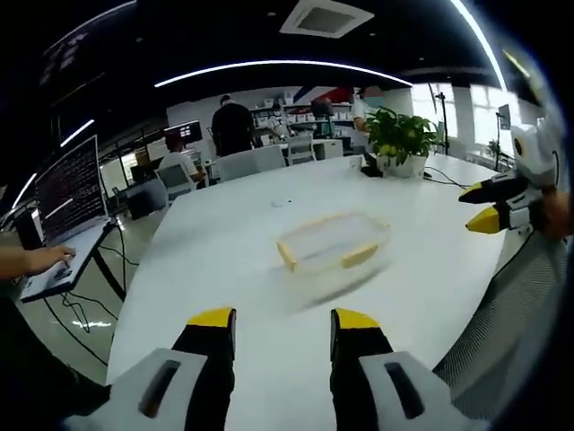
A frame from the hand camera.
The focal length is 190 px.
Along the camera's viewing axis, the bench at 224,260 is 15.3 in out.
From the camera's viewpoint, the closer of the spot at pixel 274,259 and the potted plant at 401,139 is the spot at pixel 274,259.
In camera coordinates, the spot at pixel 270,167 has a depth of 48.7 in.
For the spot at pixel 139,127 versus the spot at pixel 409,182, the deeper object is the spot at pixel 139,127.
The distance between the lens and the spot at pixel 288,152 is 121.3 in.
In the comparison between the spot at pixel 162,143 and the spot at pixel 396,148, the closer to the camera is the spot at pixel 396,148.
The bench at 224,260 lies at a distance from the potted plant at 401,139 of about 31.6 in.
